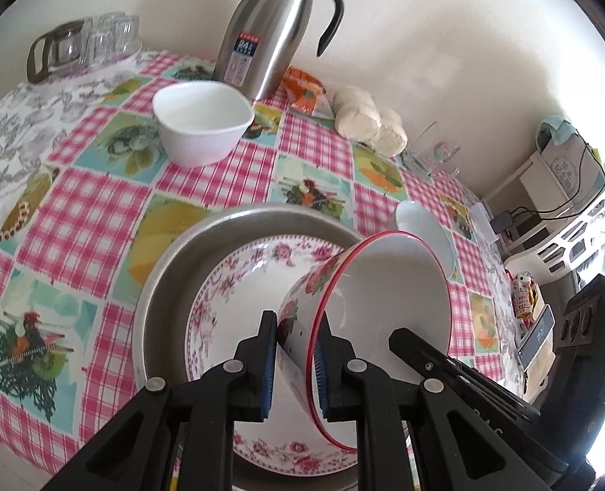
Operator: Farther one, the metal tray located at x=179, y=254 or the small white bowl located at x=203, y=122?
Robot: The small white bowl
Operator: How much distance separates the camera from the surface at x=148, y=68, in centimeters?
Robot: Approx. 32.3 centimeters
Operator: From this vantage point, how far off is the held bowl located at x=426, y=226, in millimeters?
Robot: Approx. 329 millimeters
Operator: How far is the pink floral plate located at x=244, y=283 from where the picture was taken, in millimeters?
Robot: Approx. 183 millimeters
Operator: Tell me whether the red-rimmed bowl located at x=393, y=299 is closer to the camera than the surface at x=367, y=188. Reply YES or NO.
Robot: YES
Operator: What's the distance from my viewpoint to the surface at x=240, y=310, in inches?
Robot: Approx. 6.9 inches
